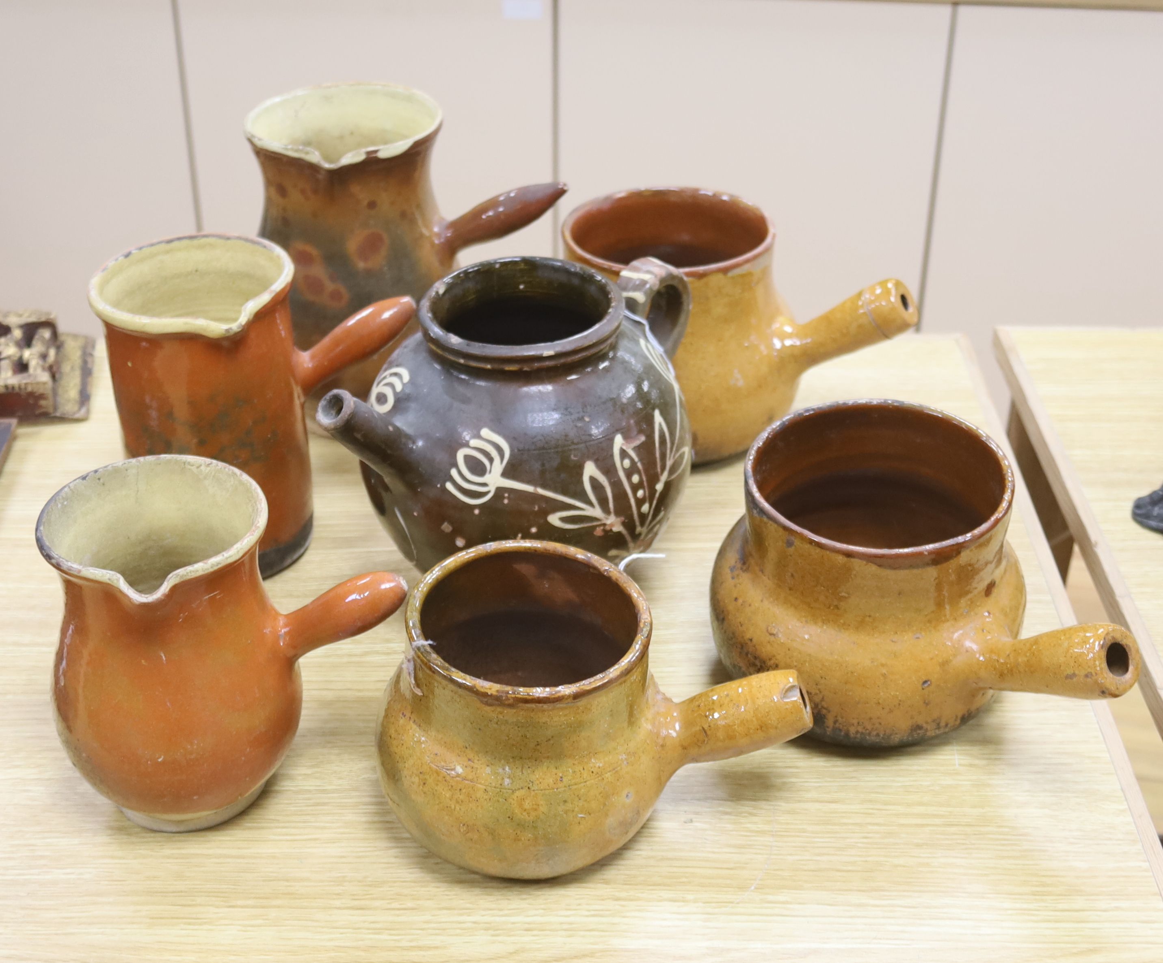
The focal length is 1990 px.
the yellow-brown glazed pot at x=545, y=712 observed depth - 941 millimetres
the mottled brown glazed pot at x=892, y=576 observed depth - 1016 millimetres
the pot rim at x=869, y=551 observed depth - 1010 millimetres
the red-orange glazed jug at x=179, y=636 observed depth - 969 millimetres
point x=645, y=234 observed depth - 1373 millimetres
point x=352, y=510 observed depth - 1282 millimetres
